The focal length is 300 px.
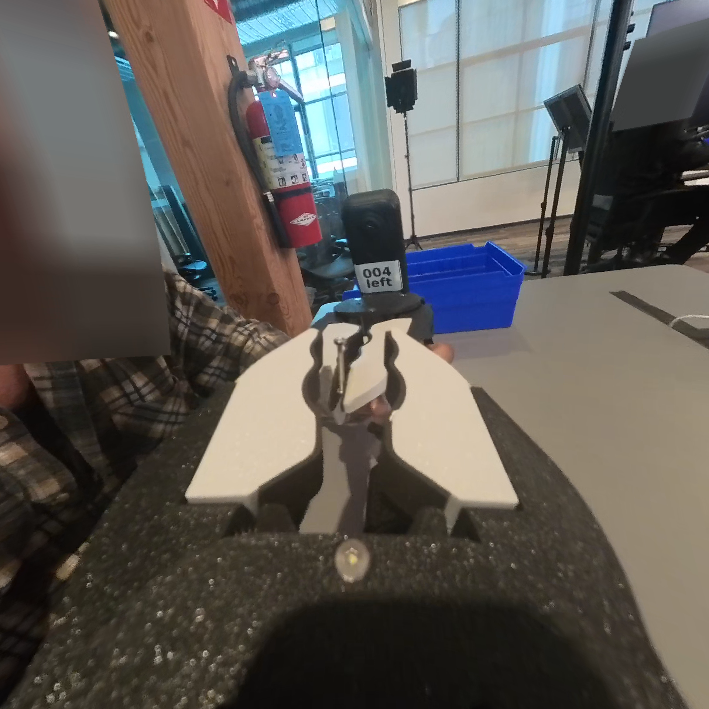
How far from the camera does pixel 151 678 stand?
0.04m

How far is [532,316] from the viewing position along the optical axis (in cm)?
52.2

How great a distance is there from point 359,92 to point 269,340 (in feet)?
15.49

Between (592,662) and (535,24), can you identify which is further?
(535,24)

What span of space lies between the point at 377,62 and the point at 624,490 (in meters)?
5.12

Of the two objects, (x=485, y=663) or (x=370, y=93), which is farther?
(x=370, y=93)

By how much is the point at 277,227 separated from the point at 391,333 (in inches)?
27.73

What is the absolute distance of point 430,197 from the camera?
14.964 feet

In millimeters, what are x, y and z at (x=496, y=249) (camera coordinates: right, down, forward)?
(271, -201, 569)

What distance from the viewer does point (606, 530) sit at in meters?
0.22

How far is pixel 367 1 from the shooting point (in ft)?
10.32

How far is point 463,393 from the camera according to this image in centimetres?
9.1

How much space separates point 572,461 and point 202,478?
12.61 inches

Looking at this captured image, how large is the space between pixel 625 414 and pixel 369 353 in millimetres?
312

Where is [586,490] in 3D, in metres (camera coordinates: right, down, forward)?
(0.194, 0.113, 0.248)

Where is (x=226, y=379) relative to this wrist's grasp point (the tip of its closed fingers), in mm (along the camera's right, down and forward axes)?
(-193, 46, 303)

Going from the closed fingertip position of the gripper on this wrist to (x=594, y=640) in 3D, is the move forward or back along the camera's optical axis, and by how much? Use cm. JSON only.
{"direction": "back", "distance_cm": 10.2}

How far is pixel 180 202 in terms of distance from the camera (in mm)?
3739

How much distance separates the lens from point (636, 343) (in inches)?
15.96

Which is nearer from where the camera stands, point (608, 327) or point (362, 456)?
point (362, 456)

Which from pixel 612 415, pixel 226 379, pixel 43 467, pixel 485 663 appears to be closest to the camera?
pixel 485 663

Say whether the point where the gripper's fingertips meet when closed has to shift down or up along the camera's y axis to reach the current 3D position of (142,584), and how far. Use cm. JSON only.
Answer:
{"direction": "down", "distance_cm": 4.7}

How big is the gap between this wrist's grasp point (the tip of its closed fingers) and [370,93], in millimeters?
5026

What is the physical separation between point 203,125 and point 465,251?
1.981 ft

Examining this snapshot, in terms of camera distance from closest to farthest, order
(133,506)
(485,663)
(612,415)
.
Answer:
1. (485,663)
2. (133,506)
3. (612,415)

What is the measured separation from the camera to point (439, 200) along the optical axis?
14.997ft

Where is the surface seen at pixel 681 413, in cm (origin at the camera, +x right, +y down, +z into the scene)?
(32.7, 5.9, 29.8)
